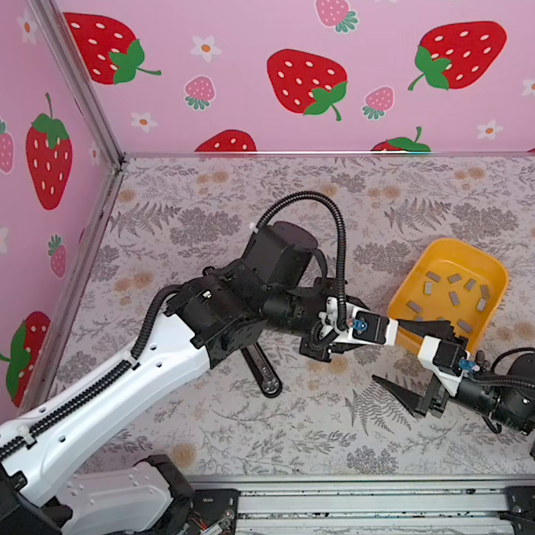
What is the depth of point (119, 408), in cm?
44.7
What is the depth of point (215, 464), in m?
0.805
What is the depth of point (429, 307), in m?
0.975
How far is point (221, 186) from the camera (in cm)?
118.1
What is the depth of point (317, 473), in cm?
80.0
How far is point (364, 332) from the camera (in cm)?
54.9
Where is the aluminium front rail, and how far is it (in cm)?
(457, 529), 74.7 cm
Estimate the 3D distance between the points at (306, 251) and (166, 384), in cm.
19.3
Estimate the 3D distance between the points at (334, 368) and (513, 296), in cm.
38.5
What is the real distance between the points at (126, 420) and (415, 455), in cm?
52.0
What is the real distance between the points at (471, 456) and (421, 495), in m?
0.101
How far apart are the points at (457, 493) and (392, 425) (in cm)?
13.6
